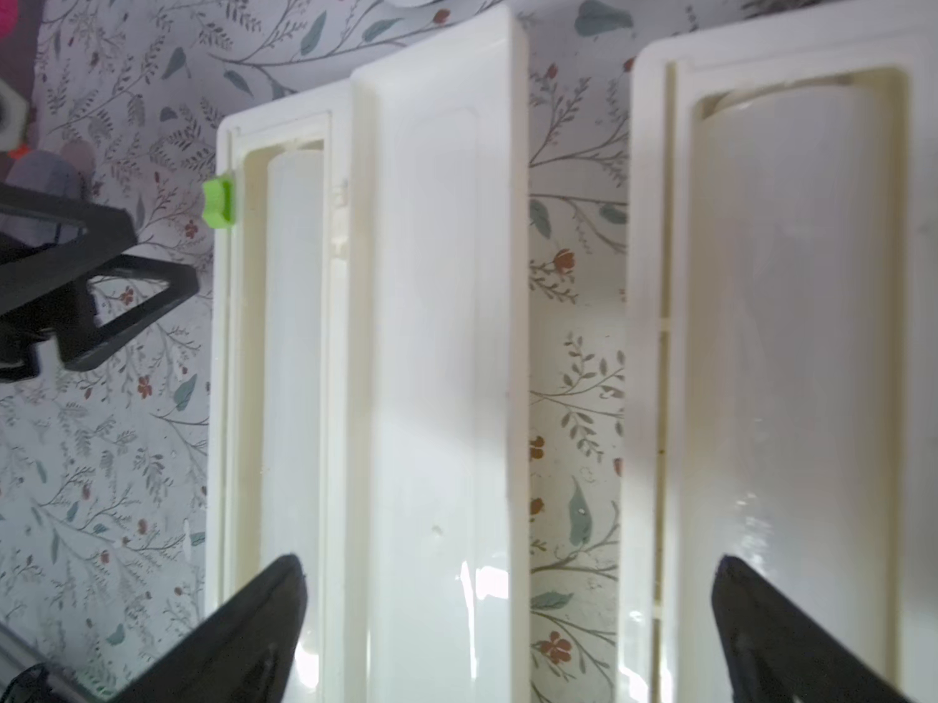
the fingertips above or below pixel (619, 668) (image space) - Above.
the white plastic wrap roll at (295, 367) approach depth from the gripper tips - 10.8cm.
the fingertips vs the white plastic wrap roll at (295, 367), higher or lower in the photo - Lower.
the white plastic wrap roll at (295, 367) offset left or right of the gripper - Left: 10.2cm.
